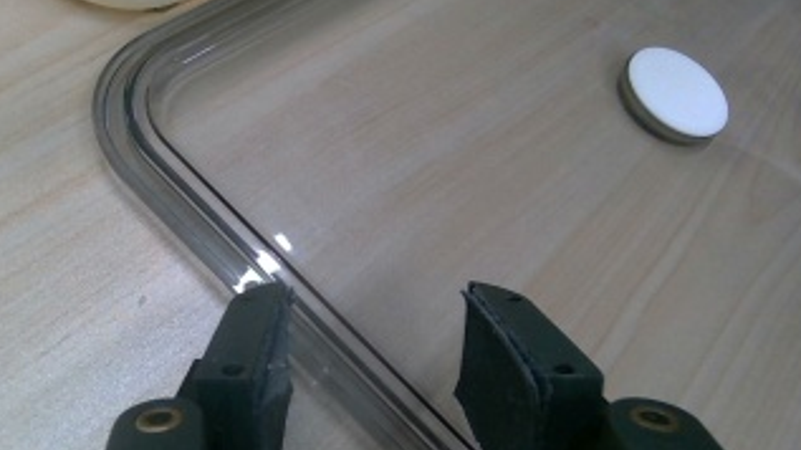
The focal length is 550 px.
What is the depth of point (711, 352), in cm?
14.4
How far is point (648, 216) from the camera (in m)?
0.158
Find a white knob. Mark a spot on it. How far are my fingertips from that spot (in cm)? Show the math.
Where the fingertips would meet: at (370, 330), depth ≈ 11.4 cm
White knob: at (675, 94), depth ≈ 17.3 cm
Forward = object depth - fingertip depth = 17.3 - 11.4 = 5.9 cm
Right of the fingertips ≈ 10.2 cm
Down from the fingertips ≈ -7.1 cm
Distance = √(forward² + right² + down²) = √(5.9² + 10.2² + (-7.1)²) = 13.8 cm
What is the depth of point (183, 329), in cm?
11.3
